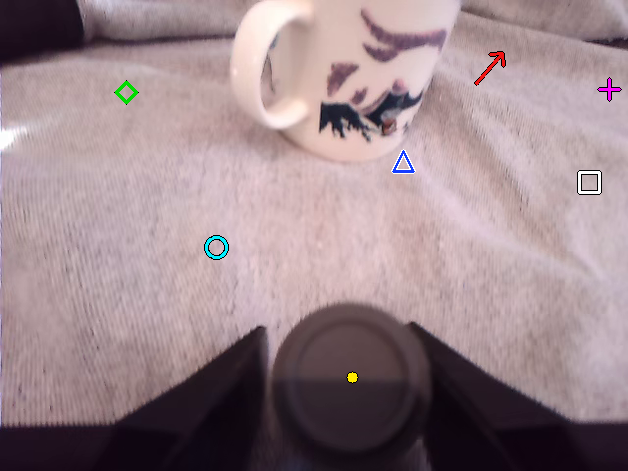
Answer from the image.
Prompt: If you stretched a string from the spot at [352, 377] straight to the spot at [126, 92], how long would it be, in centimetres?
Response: Roughly 18.4 cm

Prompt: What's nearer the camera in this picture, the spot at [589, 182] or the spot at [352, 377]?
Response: The spot at [352, 377]

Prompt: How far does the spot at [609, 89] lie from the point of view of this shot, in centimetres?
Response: Roughly 27.1 cm

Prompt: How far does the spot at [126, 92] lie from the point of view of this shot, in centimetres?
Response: Roughly 21.5 cm

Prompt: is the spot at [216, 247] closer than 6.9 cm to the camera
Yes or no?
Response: No

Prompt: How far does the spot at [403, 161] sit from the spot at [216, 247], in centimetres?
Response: Roughly 9.6 cm

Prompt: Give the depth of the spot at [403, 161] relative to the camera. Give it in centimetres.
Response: Roughly 20.4 cm

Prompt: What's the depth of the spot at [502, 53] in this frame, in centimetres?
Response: Roughly 28.2 cm

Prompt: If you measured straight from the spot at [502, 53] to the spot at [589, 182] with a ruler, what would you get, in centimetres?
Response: Roughly 11.6 cm

